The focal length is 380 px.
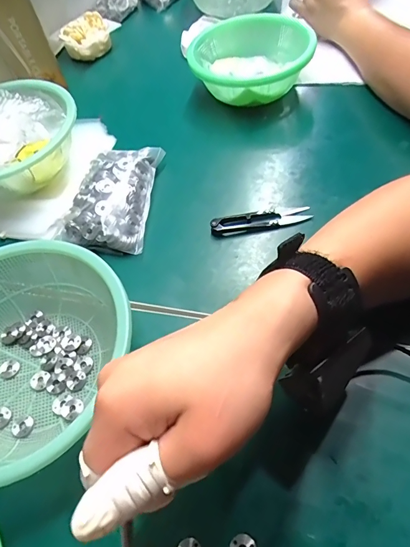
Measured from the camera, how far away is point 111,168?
1.392 ft

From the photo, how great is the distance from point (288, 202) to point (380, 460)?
256mm

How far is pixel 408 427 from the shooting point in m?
0.275

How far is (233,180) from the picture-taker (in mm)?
451

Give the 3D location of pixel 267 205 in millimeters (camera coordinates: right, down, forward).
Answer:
(69, -75, 417)

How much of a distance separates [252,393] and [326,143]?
1.210ft

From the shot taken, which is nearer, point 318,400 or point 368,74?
point 318,400

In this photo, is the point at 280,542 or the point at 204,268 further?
the point at 204,268

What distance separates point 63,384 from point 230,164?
0.311m

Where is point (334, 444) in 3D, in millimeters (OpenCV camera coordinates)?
(94, 123, 274)

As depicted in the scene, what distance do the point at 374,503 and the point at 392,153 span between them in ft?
1.202

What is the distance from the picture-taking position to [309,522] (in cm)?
24.9

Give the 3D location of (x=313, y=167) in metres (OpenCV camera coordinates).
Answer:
(0.126, -0.123, 0.440)

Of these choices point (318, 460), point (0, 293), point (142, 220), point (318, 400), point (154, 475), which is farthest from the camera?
point (142, 220)

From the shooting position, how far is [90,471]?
0.598ft

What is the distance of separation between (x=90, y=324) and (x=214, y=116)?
325mm

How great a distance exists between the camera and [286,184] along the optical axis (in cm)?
42.7

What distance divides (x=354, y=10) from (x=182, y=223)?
436 millimetres

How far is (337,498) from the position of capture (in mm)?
254

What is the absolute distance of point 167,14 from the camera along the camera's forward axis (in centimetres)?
76.0

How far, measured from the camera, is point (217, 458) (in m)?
0.166

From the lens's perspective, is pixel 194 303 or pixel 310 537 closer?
pixel 310 537

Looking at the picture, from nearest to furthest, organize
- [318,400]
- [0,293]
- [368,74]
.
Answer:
[318,400], [0,293], [368,74]
